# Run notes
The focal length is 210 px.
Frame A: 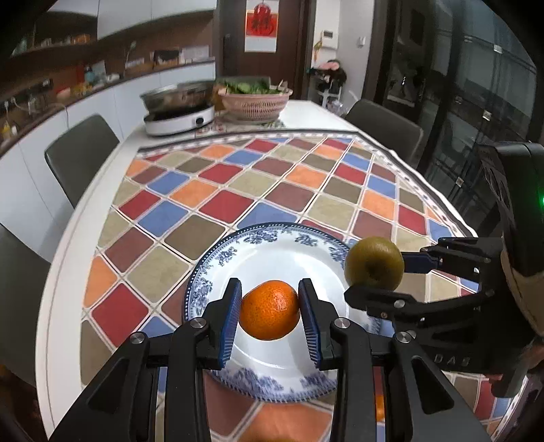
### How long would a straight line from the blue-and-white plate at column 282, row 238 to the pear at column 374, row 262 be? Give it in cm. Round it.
15

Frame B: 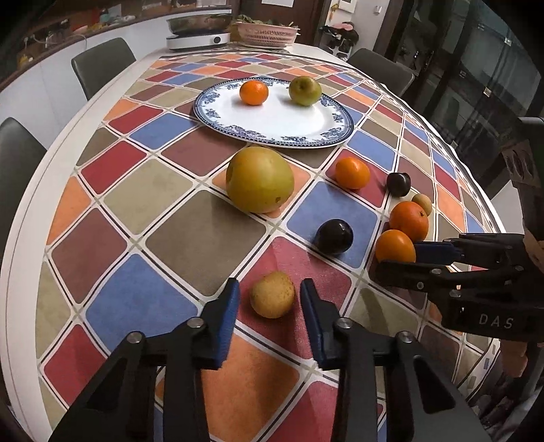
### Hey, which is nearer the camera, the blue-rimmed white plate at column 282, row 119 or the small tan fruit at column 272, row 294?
small tan fruit

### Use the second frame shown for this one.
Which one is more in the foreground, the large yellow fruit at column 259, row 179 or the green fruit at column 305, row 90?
large yellow fruit

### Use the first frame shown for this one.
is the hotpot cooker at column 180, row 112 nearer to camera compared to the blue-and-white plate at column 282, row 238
No.

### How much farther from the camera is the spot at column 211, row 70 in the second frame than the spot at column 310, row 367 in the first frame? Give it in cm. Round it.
18

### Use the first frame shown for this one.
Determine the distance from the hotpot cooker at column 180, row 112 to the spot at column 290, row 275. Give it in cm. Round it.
58

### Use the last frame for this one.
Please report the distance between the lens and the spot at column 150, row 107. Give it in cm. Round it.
24

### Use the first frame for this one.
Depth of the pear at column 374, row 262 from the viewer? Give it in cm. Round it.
13

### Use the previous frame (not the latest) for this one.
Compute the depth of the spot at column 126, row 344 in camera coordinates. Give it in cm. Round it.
6

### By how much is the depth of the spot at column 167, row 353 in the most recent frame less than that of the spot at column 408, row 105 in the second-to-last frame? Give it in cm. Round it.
148

